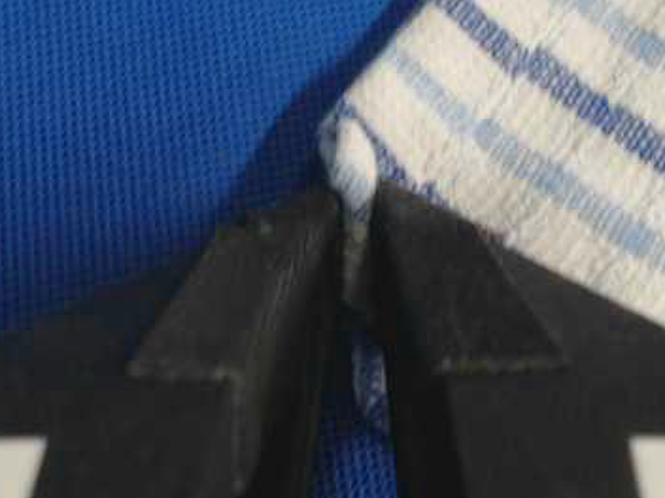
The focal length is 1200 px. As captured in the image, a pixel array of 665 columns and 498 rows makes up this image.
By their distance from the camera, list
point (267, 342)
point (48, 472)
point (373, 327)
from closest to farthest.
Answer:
point (48, 472) → point (267, 342) → point (373, 327)

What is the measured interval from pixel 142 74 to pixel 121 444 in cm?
9.8

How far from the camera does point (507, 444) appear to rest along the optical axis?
0.285 ft

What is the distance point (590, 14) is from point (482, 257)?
0.234ft

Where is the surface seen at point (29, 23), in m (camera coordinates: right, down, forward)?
(-0.044, -0.032, 0.171)

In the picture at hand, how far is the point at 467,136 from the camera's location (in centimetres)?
16.9

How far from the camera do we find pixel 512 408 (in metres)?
0.090

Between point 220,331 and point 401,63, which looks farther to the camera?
point 401,63

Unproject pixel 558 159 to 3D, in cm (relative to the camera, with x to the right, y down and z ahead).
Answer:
(3.2, -1.3, 17.0)

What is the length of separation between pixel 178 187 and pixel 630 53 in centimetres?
6.9

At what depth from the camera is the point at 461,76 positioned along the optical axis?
6.72 inches

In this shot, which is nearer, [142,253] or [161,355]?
[161,355]

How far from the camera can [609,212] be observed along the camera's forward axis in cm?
16.8

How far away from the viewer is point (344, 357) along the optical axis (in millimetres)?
157

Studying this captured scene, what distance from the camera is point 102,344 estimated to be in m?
0.097

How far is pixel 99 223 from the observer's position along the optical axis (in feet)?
0.536

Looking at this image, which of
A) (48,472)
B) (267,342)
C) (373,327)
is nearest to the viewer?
(48,472)

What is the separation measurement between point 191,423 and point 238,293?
0.026 metres

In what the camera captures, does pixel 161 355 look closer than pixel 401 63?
Yes

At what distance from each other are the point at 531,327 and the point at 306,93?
0.077 metres

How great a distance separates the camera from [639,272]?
0.166m

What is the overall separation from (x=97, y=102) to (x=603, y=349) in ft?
0.308

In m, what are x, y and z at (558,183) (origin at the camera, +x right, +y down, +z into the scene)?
(0.032, -0.009, 0.169)
